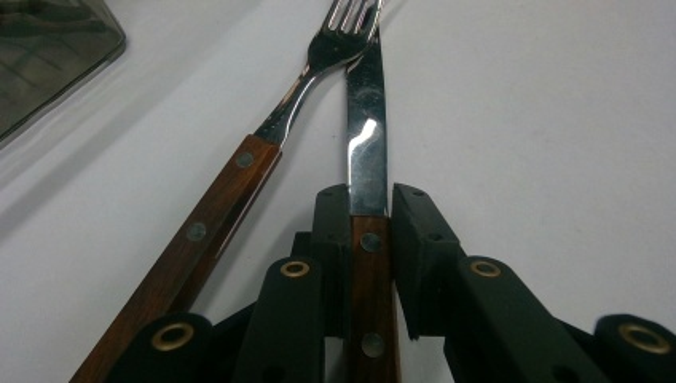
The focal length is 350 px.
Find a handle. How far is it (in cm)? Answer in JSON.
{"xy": [168, 291], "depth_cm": 7.8}
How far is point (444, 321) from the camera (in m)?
0.073
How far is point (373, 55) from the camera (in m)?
0.144
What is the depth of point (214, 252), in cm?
10.0
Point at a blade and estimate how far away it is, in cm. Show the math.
Position in the image: (367, 138)
Endpoints: (349, 123), (385, 122)
Span in pixels = √((385 − 349)² + (123 − 122)²) = 36 px
Real span ≈ 1.3 cm
Distance = focal length × real span ÷ span in pixels = 350 × 1.3 ÷ 36 = 12.6 cm
